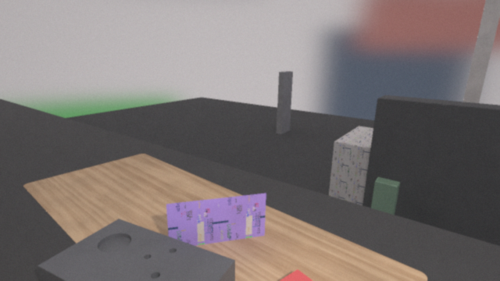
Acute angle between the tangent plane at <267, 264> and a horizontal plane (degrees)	0
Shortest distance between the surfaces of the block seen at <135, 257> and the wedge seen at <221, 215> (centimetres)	1
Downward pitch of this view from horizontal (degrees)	17
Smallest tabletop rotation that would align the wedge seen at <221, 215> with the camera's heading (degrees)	75
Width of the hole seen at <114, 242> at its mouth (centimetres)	3
